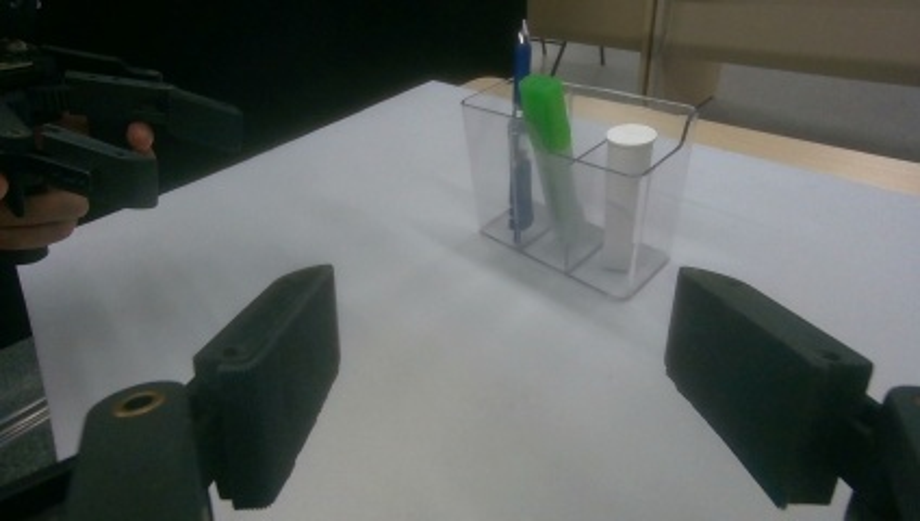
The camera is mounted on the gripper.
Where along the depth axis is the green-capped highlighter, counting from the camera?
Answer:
252 millimeters.
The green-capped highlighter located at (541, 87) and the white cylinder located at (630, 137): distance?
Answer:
55 millimeters.
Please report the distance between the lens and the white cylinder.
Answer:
253 millimeters.
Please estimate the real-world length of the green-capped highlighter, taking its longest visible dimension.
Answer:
104 millimeters.
